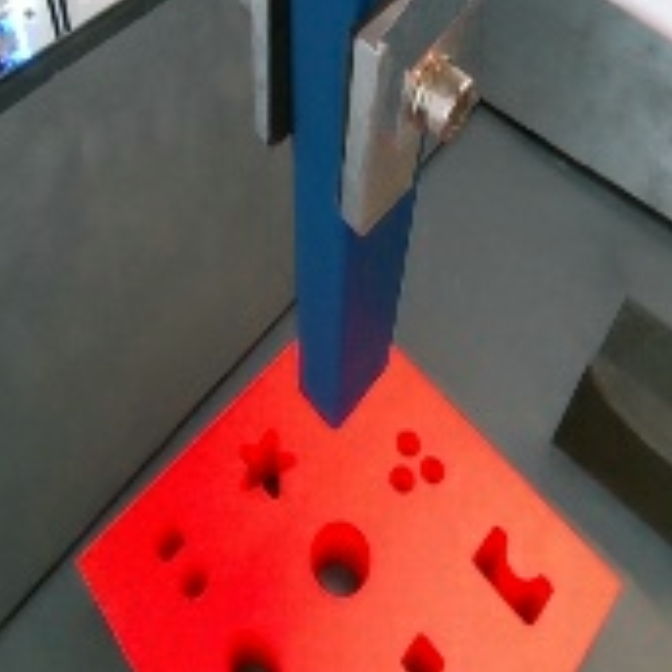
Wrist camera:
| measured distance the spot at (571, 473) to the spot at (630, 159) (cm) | 26.0 |
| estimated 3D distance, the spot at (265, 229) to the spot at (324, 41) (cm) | 37.9 |
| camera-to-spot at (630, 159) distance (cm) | 59.4 |
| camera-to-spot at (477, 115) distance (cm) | 65.2 |
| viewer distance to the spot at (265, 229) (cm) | 50.1 |
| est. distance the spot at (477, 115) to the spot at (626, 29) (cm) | 15.0 |
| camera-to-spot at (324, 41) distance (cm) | 12.6 |
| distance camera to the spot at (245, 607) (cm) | 36.1 |
